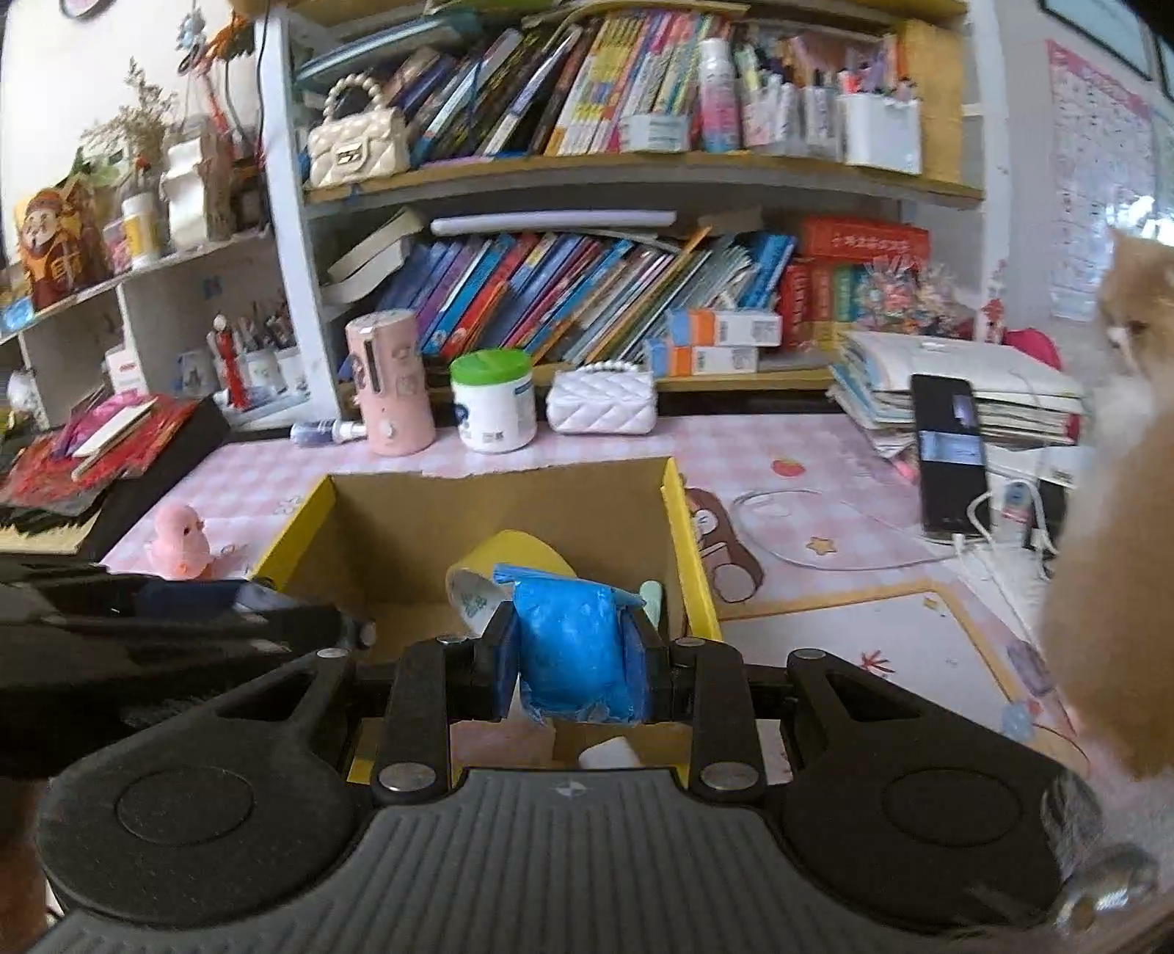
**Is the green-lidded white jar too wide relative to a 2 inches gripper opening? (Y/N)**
Y

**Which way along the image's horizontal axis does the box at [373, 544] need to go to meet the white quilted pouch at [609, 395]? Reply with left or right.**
right

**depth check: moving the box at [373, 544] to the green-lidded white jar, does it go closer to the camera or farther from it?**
farther

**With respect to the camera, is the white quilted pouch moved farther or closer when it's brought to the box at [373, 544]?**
closer

